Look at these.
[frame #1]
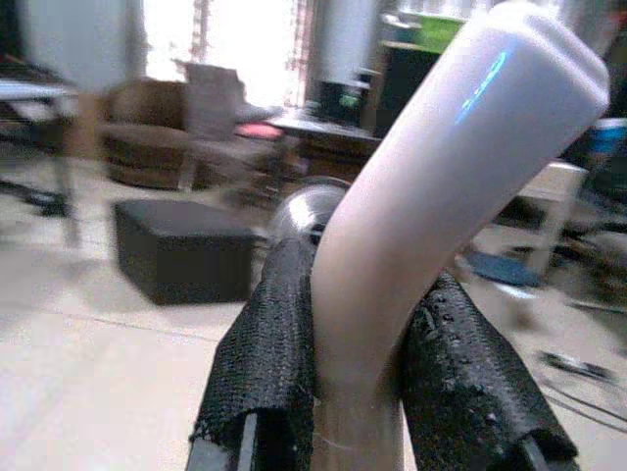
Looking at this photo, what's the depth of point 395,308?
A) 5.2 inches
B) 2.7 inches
B

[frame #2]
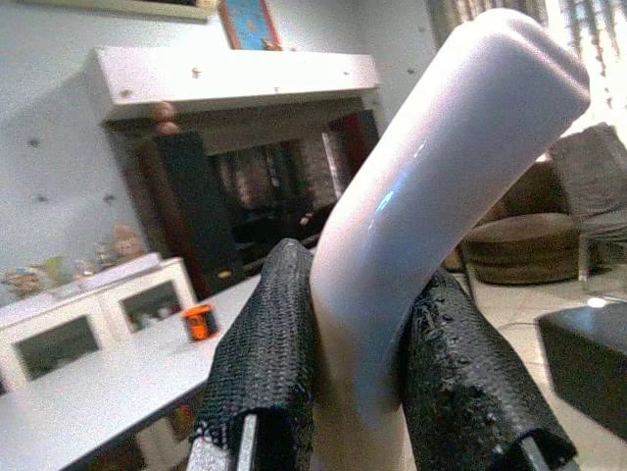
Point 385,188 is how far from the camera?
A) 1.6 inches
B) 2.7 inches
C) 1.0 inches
B

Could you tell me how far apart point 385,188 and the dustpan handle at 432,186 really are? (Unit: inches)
0.3 inches

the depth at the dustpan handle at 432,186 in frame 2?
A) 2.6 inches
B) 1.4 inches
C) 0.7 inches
A

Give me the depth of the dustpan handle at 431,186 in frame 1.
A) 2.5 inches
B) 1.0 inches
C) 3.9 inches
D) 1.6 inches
A

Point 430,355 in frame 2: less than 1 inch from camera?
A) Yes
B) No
B

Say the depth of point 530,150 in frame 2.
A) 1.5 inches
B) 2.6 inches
B

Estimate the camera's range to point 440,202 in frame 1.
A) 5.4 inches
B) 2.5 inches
B

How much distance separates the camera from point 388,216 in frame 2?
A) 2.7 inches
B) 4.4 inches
A

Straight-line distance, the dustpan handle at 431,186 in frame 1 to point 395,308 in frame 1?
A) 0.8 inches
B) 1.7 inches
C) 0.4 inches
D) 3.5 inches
A

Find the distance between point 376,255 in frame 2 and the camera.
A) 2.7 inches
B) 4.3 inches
A

